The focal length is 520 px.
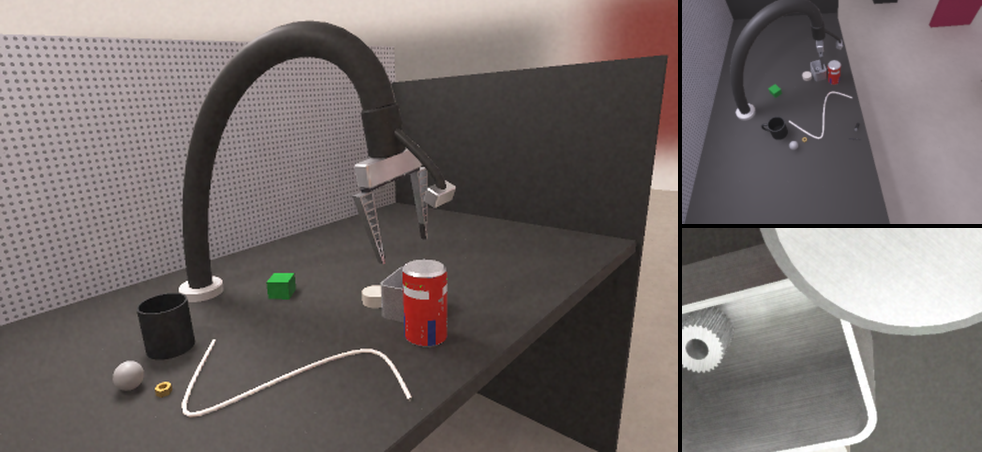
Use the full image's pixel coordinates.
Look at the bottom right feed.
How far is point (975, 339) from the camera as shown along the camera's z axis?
244mm

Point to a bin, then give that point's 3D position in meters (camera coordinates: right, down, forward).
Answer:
[758,380], at (-0.037, 0.020, 0.256)

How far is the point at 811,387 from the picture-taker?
23.8 centimetres

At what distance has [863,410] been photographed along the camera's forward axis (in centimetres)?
20.6

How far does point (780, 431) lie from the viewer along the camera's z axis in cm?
21.3

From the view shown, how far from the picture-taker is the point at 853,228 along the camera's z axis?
10.1 centimetres

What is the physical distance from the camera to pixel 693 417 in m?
0.240

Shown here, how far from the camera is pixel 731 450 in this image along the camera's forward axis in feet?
0.690

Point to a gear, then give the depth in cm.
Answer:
(707, 330), 22.1 cm

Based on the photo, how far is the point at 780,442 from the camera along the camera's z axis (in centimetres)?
20.6
